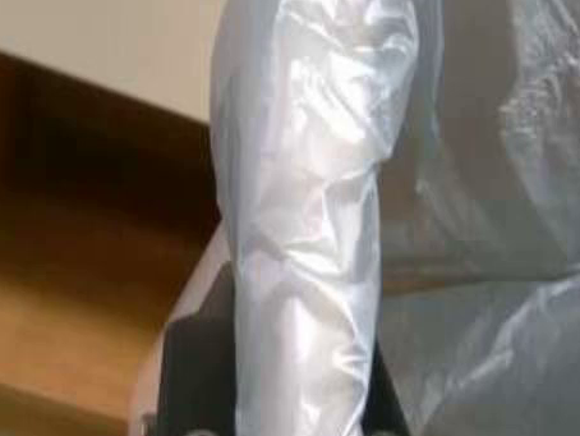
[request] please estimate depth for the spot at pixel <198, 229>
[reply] 0.643m.
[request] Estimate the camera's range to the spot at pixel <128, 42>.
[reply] 0.329m.
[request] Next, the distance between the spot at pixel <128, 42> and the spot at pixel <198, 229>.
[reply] 0.324m.
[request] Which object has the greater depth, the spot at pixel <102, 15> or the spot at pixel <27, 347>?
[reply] The spot at pixel <27, 347>.
